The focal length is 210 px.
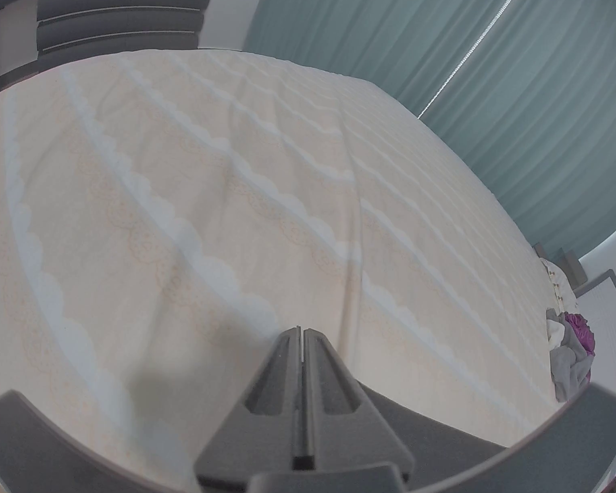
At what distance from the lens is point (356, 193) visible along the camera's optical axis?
0.202m

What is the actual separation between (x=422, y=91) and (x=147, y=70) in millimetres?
1507

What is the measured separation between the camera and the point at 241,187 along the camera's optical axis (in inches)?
5.75

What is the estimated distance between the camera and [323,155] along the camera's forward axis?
21.9cm

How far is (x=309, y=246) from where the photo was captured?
0.146 metres

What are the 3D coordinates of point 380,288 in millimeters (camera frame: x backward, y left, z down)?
(-158, -56, 33)

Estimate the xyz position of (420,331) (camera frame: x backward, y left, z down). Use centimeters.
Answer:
(-15.6, -9.3, 7.2)

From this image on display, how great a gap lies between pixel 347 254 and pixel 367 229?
0.043m

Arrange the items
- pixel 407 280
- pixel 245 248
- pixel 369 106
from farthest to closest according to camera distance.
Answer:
pixel 369 106 → pixel 407 280 → pixel 245 248

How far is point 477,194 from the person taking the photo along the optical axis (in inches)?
22.96

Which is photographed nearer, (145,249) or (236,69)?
(145,249)

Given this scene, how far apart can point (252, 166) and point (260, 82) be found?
0.721 ft

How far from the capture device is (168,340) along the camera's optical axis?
3.20 inches

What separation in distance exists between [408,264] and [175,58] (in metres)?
0.419

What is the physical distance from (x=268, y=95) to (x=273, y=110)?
47 millimetres

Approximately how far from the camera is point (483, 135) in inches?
38.33

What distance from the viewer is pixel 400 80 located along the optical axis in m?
1.063

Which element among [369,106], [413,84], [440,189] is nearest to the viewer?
[440,189]

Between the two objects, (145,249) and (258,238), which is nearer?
(145,249)

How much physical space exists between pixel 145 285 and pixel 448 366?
229 millimetres

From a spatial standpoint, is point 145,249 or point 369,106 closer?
point 145,249

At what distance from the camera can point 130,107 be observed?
0.133 metres

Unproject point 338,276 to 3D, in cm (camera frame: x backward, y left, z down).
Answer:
(-14.5, -2.1, 2.1)
